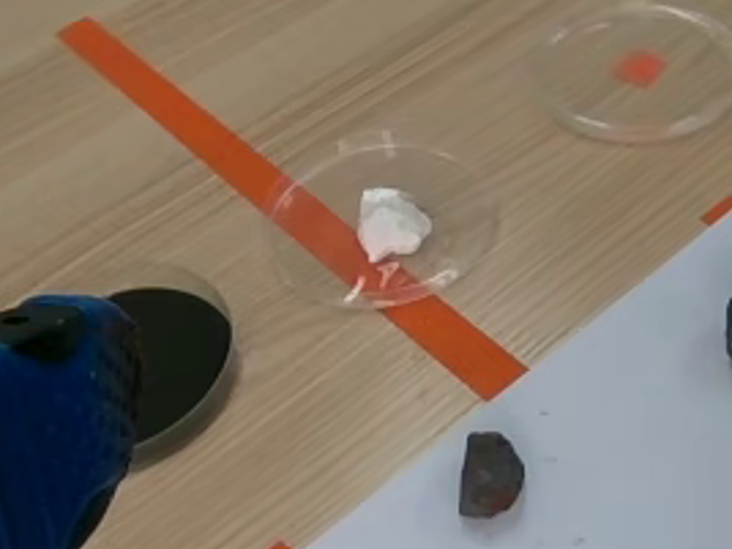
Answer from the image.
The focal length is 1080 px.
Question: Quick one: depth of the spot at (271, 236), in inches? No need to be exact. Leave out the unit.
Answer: 17

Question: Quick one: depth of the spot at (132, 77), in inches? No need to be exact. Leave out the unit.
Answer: 21

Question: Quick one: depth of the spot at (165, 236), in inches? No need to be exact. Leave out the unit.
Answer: 18

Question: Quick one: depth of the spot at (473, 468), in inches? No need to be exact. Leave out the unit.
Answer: 13

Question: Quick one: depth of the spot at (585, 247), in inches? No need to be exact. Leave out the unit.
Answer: 16

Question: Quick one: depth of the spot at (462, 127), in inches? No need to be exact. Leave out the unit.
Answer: 18

